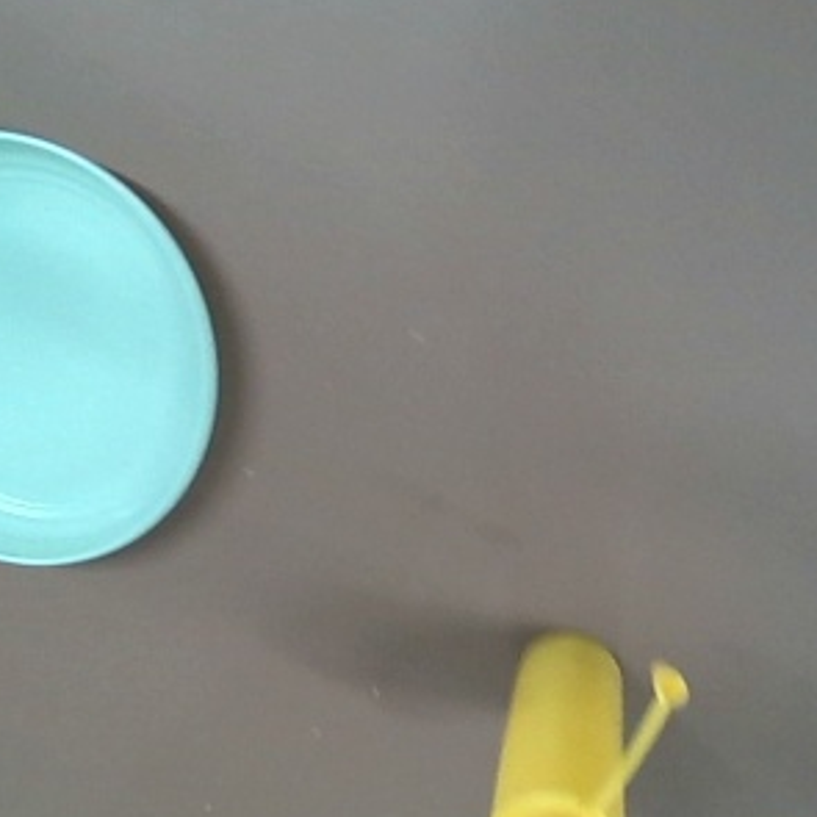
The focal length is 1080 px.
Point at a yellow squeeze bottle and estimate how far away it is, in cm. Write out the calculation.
Pixel: (566, 768)
Edge pixels: (499, 764), (622, 815)
Span in pixels = √((622 − 499)² + (815 − 764)²) = 133 px
Real span ≈ 5.0 cm
Distance = focal length × real span ÷ span in pixels = 1080 × 5.0 ÷ 133 = 40.6 cm
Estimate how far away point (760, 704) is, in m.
0.485
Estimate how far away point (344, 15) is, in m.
0.431
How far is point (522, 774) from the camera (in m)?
0.401
